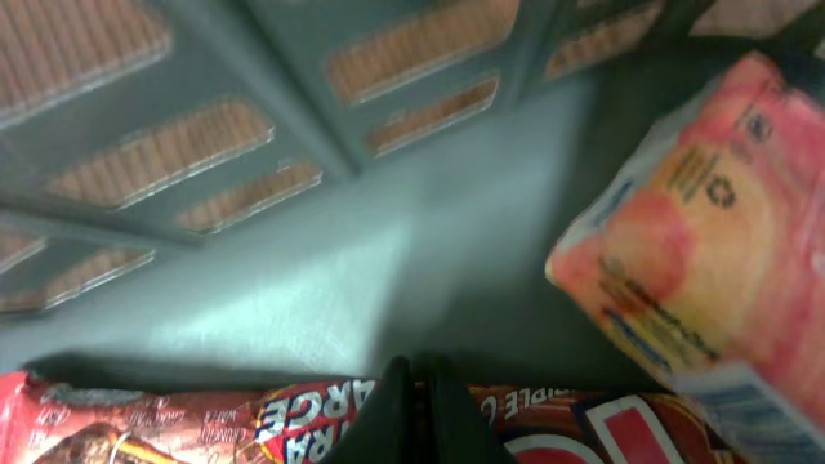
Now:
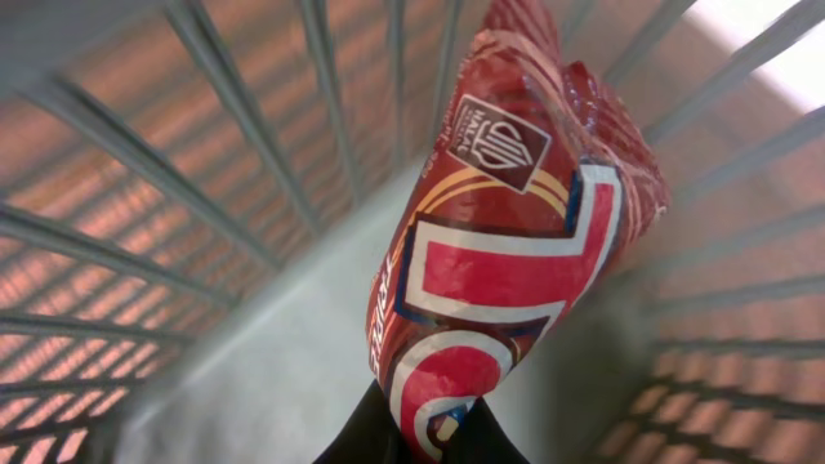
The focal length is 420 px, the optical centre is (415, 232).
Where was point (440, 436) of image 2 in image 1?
on the gripper
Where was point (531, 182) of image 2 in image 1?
moved
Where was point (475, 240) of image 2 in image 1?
moved
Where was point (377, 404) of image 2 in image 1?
on the gripper
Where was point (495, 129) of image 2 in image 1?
moved
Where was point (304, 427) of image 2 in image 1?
out of view
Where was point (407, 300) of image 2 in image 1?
moved
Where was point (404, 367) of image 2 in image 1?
moved
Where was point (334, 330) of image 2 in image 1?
out of view
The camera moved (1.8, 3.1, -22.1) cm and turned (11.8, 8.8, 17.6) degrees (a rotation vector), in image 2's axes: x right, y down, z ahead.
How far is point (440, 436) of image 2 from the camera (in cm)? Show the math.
In image 1: it moves with the camera, so can't triangulate
Depth by eye ≈ 6.4 cm
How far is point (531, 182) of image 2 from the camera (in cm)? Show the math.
In image 1: it moved, so can't triangulate
Depth by eye ≈ 6.0 cm
